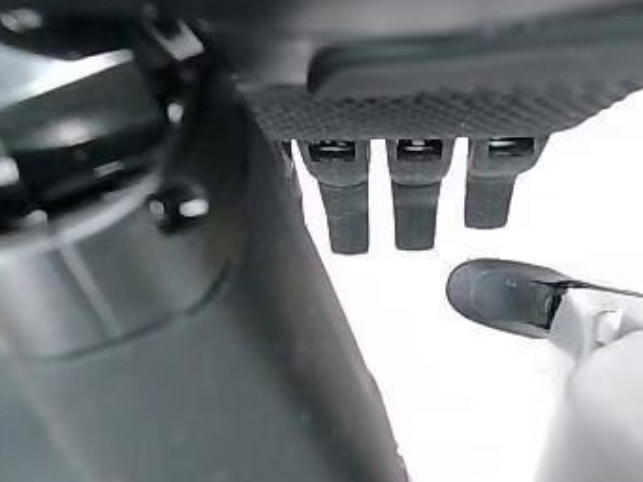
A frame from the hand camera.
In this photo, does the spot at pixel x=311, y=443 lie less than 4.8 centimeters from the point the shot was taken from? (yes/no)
No
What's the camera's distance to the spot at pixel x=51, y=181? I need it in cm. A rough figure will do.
I'd estimate 6 centimeters.
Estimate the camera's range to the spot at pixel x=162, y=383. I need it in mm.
It's 60 millimeters away.
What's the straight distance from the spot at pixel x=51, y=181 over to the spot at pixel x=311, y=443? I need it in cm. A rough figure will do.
Roughly 4 centimeters in a straight line.
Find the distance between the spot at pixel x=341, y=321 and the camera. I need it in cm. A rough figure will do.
About 8 centimeters.
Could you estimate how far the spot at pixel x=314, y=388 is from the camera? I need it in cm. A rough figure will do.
It's about 7 centimeters away.
